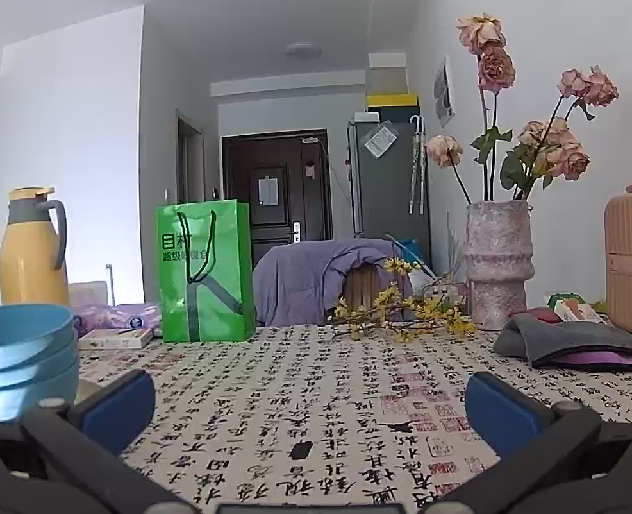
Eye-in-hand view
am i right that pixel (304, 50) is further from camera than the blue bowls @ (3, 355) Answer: Yes
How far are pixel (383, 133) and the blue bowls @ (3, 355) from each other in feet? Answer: 11.1 feet
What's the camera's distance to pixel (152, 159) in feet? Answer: 10.9 feet
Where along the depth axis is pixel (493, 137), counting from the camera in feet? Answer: 2.4 feet
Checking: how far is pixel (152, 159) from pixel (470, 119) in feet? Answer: 7.5 feet
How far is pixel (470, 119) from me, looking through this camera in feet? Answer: 7.1 feet
